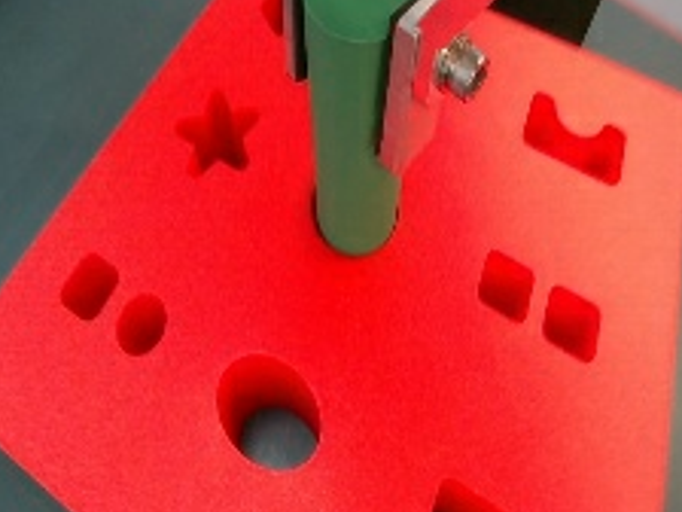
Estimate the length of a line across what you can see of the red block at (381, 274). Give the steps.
Actual size ≈ 24.4 cm
Edges: (32, 248), (675, 297)
Size in pixels = √((675 - 32)² + (297 - 248)²) = 645 px
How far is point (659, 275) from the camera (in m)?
0.178
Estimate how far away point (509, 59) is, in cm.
22.6
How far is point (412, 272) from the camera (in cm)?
18.0
